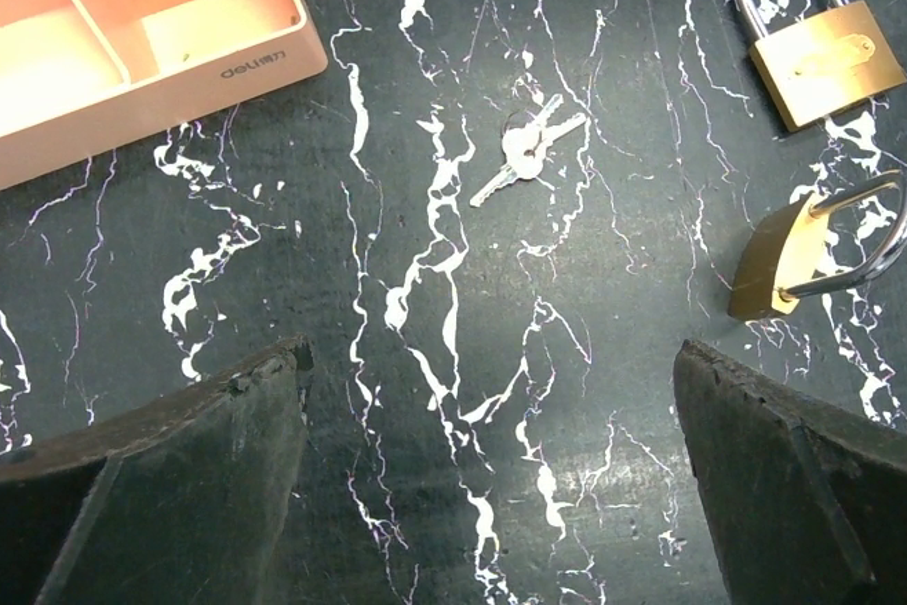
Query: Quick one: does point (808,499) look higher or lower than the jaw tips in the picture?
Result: lower
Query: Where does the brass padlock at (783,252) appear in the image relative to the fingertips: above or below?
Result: above
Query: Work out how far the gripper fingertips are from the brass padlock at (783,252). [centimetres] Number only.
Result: 17.0
